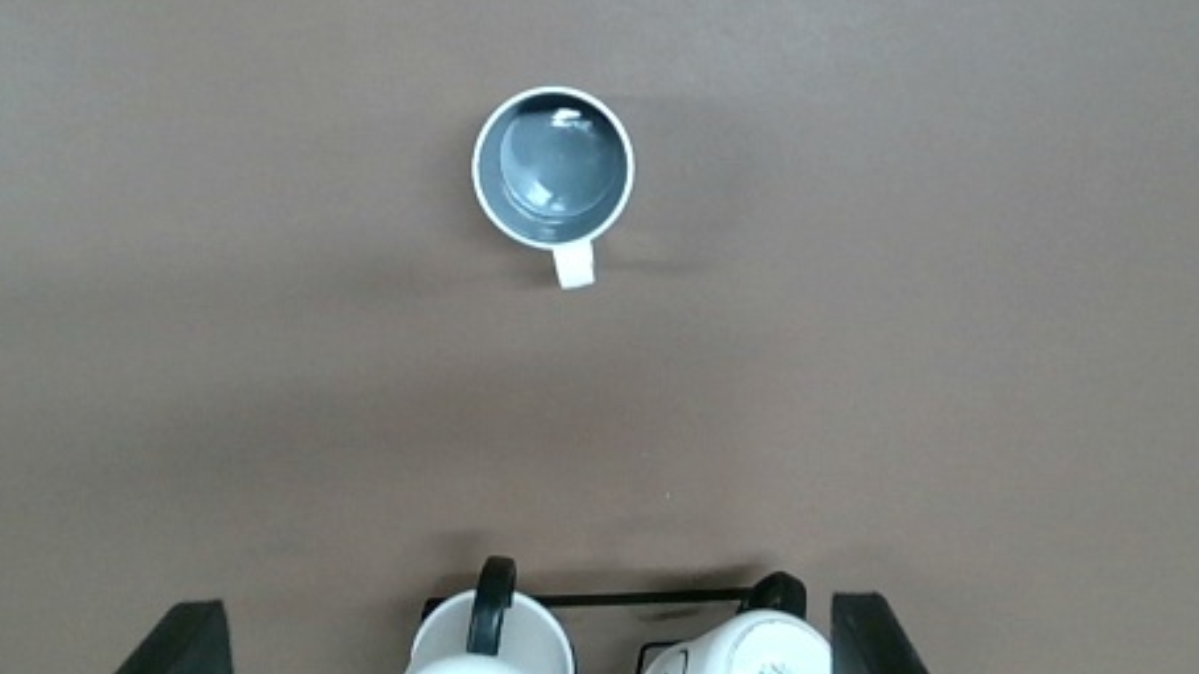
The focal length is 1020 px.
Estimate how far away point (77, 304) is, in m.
0.631
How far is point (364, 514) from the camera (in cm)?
64.8
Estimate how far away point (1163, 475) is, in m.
0.635
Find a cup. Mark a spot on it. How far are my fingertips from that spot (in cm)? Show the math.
Where the fingertips would meet: pixel (532, 614), depth ≈ 16.4 cm
Cup: pixel (549, 169), depth ≈ 60.5 cm
Ahead = object depth − fingertip depth = 60.5 − 16.4 = 44.1 cm
Right of the fingertips ≈ -1.9 cm
Down from the fingertips ≈ -10.3 cm
Distance = √(ahead² + right² + down²) = √(44.1² + (-1.9)² + (-10.3)²) = 45.3 cm
